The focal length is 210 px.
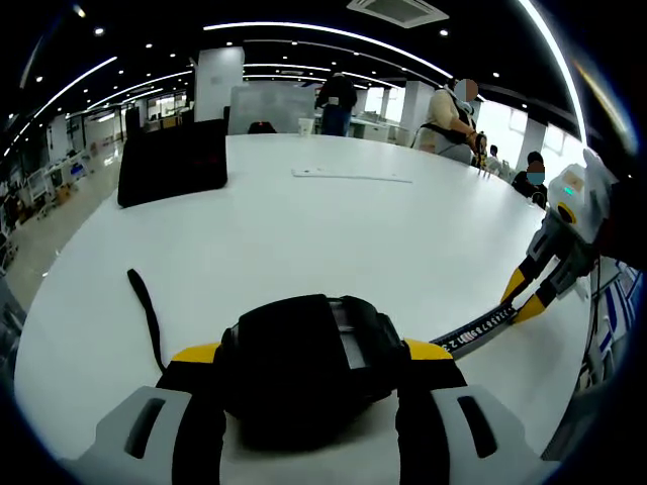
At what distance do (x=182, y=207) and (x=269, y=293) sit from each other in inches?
8.90

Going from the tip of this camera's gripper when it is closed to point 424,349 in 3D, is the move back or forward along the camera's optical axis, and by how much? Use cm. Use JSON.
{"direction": "back", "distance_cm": 3.3}

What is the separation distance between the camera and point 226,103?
11.194ft

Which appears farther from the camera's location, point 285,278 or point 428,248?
point 428,248

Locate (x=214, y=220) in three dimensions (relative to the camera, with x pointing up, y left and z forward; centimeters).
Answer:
(3.5, 14.2, 26.6)

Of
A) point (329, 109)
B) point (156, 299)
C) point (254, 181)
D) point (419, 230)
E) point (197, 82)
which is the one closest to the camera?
point (156, 299)

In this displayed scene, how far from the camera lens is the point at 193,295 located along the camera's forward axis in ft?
0.551

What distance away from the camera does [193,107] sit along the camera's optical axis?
323.6cm

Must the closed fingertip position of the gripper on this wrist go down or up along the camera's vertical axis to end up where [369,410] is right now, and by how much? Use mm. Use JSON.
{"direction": "down", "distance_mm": 52}

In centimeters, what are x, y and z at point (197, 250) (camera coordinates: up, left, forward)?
(-0.4, 13.8, 21.6)

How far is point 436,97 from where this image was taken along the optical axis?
1.083 metres

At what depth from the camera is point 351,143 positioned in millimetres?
841

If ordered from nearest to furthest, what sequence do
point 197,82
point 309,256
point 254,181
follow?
point 309,256
point 254,181
point 197,82

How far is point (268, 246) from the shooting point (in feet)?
0.780

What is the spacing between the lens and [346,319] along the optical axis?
72 millimetres

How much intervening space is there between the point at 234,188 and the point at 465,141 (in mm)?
1575

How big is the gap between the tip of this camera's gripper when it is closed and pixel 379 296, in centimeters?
10.0

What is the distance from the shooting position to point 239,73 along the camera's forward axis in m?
3.135

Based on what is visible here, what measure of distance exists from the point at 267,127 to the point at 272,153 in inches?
19.73

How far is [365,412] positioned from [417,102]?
6.241 meters

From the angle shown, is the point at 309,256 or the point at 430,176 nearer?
the point at 309,256

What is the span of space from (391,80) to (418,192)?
6672mm

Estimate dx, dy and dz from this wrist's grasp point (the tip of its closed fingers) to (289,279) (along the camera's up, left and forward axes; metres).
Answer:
(0.027, 0.032, 0.086)

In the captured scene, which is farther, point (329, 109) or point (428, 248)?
point (329, 109)

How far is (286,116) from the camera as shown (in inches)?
38.20

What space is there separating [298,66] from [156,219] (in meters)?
6.416

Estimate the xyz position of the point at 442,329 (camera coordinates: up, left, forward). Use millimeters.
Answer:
(-79, -117, 168)
